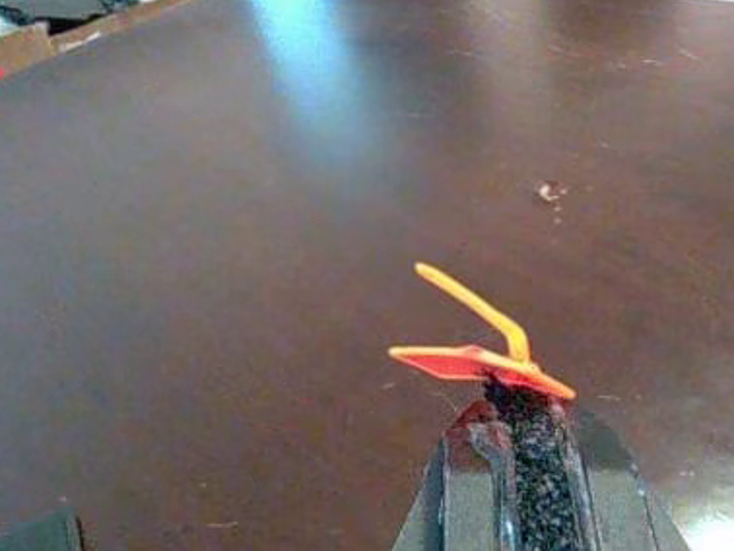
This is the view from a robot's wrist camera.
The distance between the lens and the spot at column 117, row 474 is 293 millimetres.
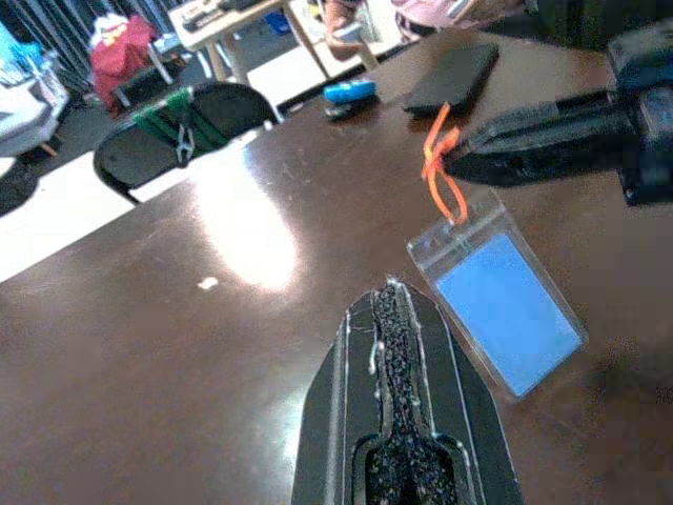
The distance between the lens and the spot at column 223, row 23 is 1363 millimetres.
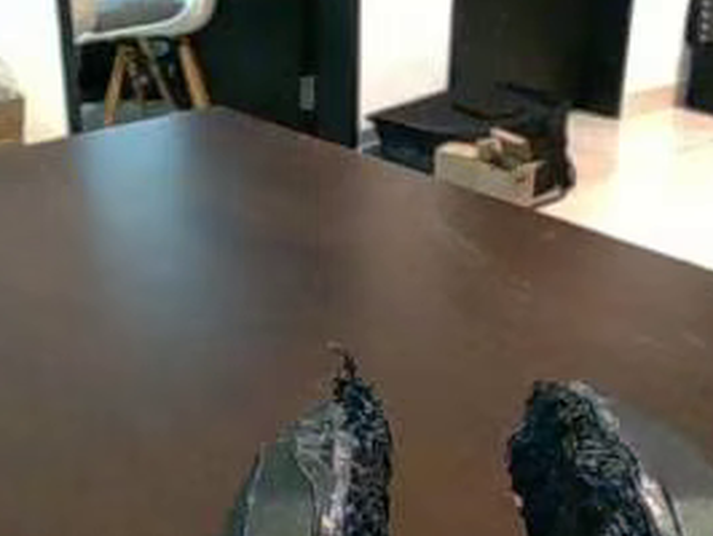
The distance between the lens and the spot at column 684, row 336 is 527 millimetres.
